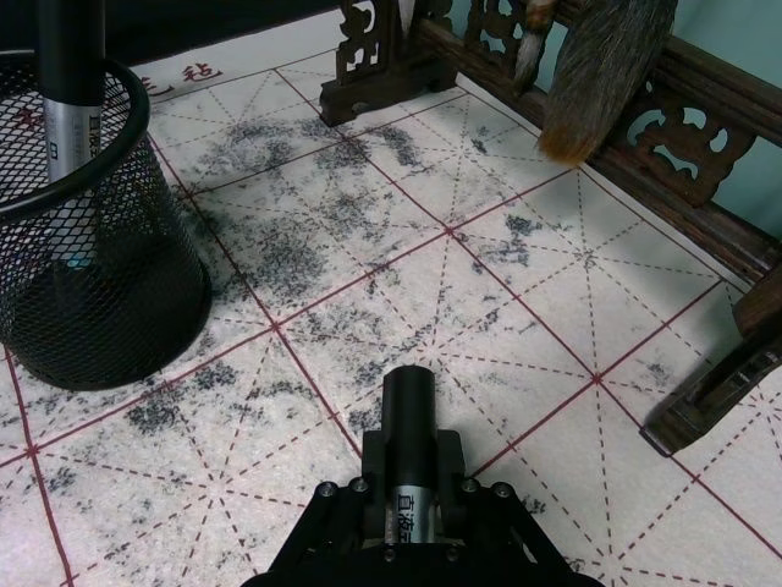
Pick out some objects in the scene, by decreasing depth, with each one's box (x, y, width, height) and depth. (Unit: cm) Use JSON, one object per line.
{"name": "white calligraphy felt mat", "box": [0, 12, 782, 575], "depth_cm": 22.5}
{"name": "wooden brush stand", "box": [320, 0, 462, 455], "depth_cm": 17.7}
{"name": "black mesh pen holder", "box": [0, 51, 211, 339], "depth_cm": 16.1}

